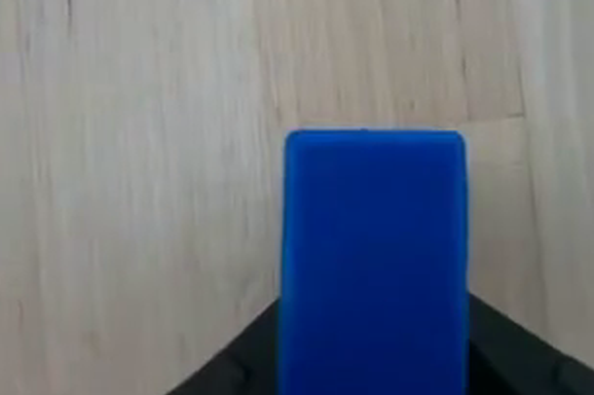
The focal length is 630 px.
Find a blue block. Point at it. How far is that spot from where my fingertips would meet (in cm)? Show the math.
Where the fingertips would meet: at (369, 301), depth ~ 11.0 cm
Blue block: at (372, 294), depth ~ 6.7 cm
Ahead = object depth - fingertip depth = 6.7 - 11.0 = -4.3 cm
Right of the fingertips ~ -0.4 cm
Down from the fingertips ~ -0.8 cm
Straight-line distance = sqrt(ahead**2 + right**2 + down**2) = sqrt((-4.3)**2 + (-0.4)**2 + (-0.8)**2) = 4.4 cm
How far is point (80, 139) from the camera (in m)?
0.12
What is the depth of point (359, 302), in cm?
6.7
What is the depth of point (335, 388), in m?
0.07
